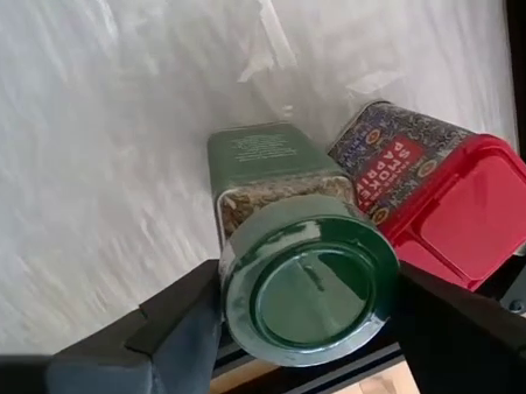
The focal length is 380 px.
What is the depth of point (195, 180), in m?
0.187
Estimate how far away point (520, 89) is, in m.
0.198
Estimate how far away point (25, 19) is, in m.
0.147
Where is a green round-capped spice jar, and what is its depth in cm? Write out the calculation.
Pixel: (308, 262)
Edge pixels: (223, 287), (396, 272)
Apparent size = √((396 - 223)² + (287 - 272)²) = 174 px
Real size ≈ 4.3 cm
Depth = focal length × real size / apparent size = 380 × 4.3 / 174 = 9.4 cm
